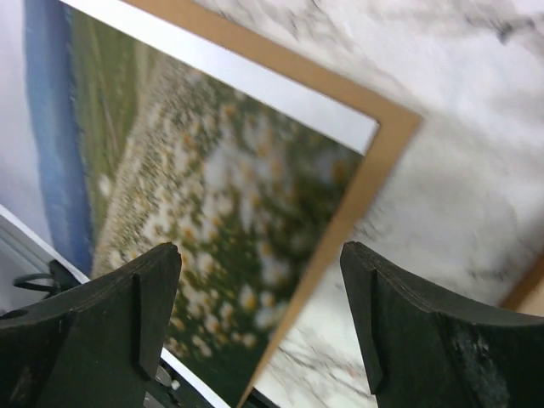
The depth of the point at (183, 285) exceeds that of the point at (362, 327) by 15.1 centimetres.
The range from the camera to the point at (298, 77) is 15.8 centimetres.
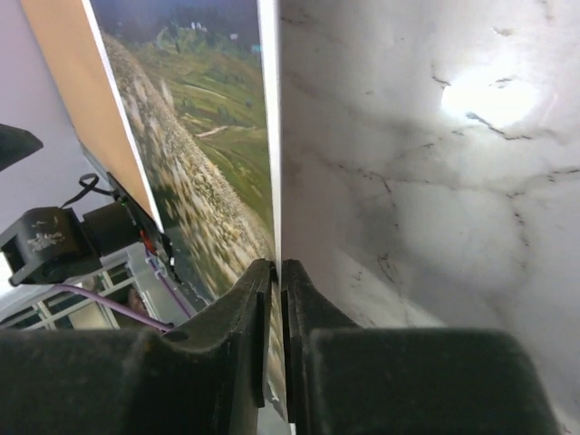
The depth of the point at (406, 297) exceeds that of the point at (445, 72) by 4.7 centimetres.
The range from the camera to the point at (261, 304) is 10.6 centimetres.
